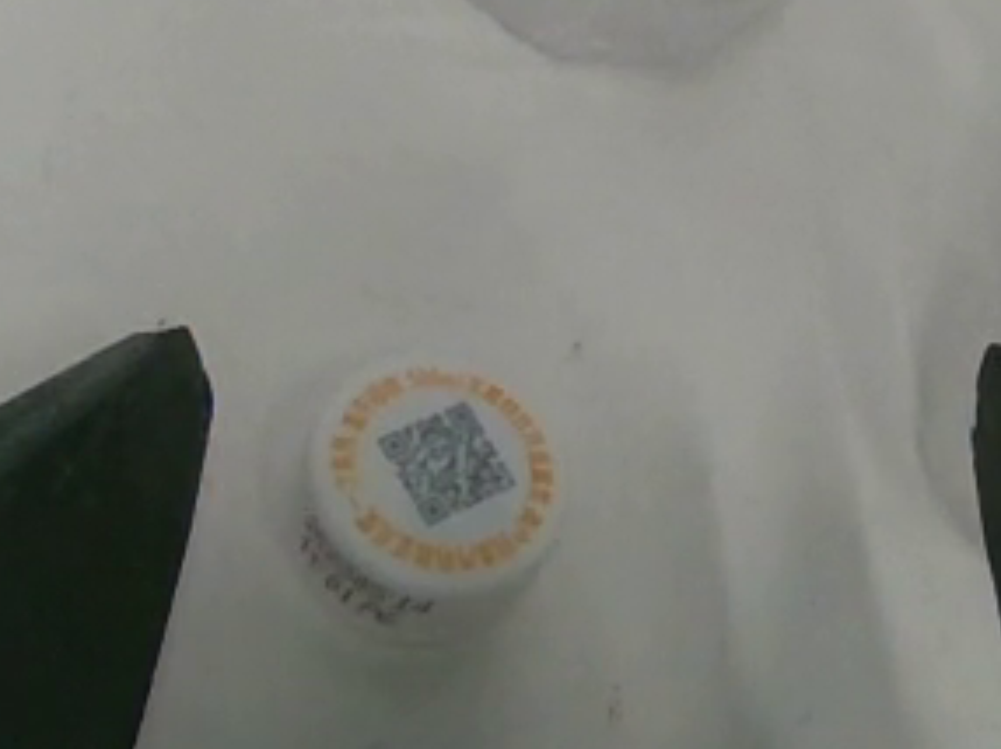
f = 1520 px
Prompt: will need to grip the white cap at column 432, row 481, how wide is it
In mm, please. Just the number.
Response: 27

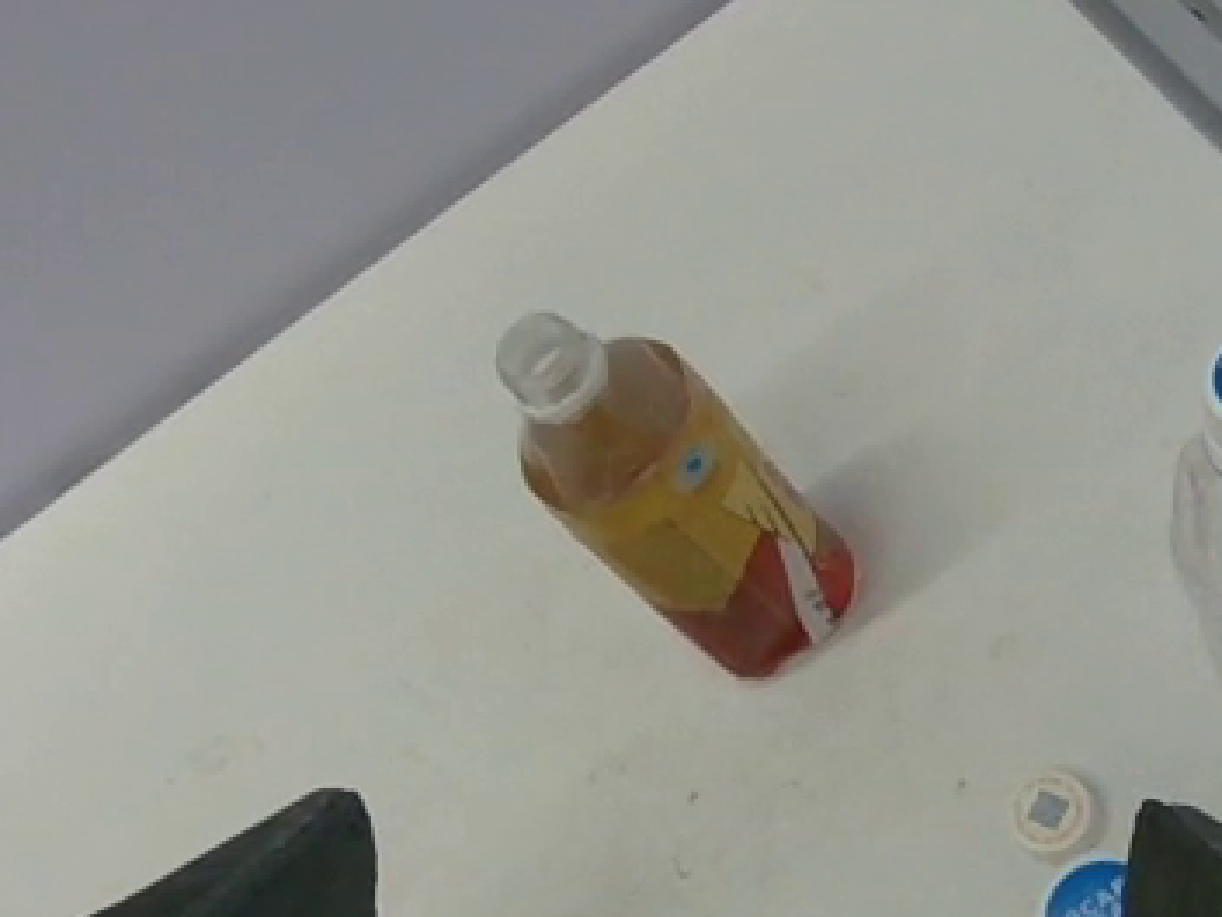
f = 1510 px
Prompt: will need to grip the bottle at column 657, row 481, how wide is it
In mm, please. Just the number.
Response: 62

